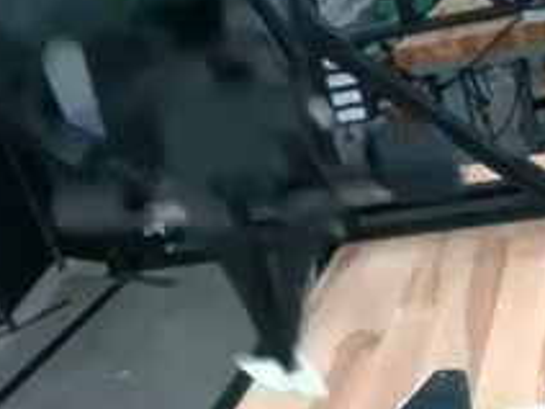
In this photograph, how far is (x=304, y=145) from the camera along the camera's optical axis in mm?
360

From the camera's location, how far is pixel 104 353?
277.5 cm

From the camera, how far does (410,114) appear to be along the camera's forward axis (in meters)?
0.818

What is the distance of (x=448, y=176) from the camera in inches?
15.62

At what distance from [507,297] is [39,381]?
231.1 centimetres

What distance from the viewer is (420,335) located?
647 mm

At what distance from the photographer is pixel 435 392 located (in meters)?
0.097

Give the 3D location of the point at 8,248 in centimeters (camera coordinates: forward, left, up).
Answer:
(331.4, 93.6, -16.8)

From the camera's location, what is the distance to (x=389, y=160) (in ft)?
1.279

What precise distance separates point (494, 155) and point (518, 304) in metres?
0.207

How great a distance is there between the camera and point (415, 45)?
1827 millimetres

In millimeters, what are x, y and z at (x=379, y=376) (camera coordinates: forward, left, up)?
(607, -78, -126)

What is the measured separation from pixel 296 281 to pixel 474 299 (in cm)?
32.7

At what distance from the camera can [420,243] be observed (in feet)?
2.688

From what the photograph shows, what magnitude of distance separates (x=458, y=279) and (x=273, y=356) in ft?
1.151

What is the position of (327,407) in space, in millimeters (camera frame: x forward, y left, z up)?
(589, -39, -143)
